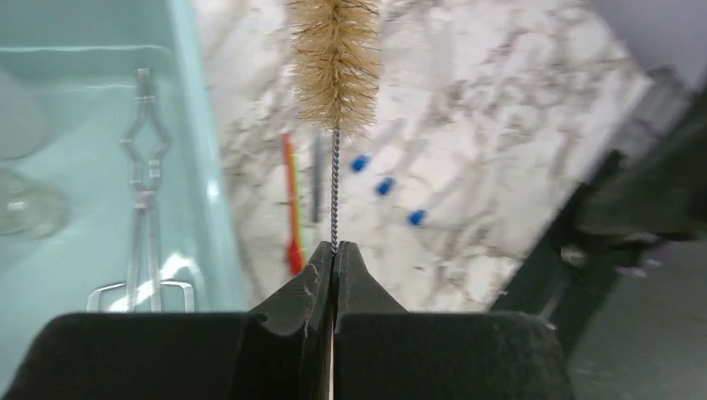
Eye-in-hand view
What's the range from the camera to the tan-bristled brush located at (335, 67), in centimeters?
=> The tan-bristled brush located at (335, 67) appears at a camera distance of 10.2 centimeters.
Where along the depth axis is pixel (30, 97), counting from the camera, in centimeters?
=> In this image, the depth of pixel (30, 97) is roughly 27.3 centimeters.
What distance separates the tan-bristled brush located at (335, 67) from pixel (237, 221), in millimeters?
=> Between the tan-bristled brush located at (335, 67) and pixel (237, 221), the distance is 266 millimeters.
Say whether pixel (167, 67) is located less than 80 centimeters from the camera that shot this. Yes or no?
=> Yes
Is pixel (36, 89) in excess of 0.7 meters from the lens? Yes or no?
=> No
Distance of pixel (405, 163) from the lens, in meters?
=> Pixel (405, 163) is at a depth of 0.410 meters.
